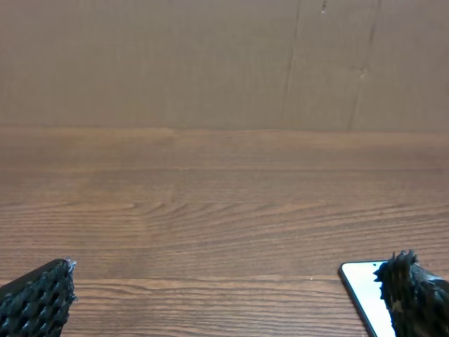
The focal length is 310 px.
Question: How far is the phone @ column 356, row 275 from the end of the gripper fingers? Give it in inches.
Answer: 10.2 in

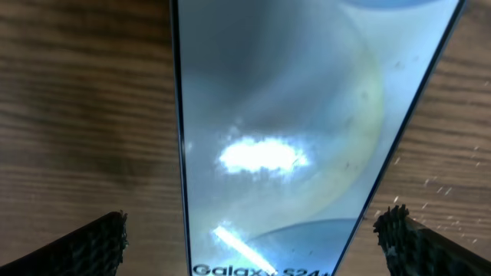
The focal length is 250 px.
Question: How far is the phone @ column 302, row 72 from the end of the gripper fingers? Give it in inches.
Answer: 2.4 in

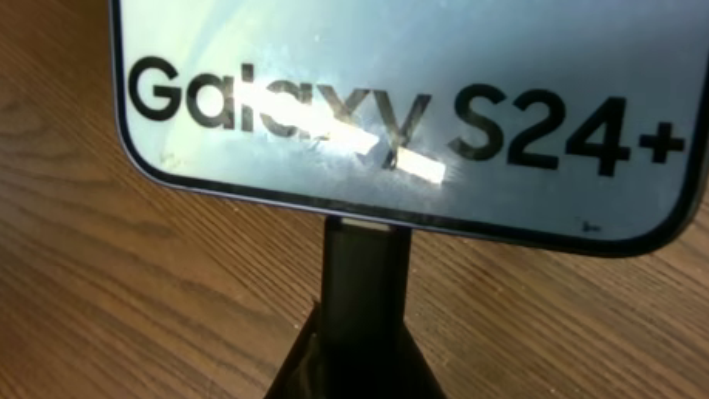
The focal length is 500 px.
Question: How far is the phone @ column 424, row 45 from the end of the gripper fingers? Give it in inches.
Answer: 2.3 in

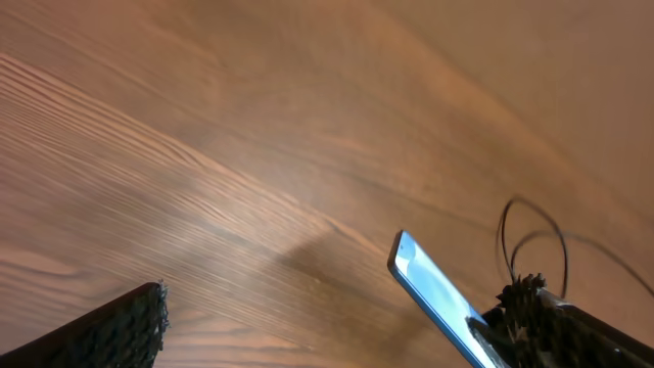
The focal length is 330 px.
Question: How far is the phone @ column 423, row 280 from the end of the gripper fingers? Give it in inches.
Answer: 8.4 in

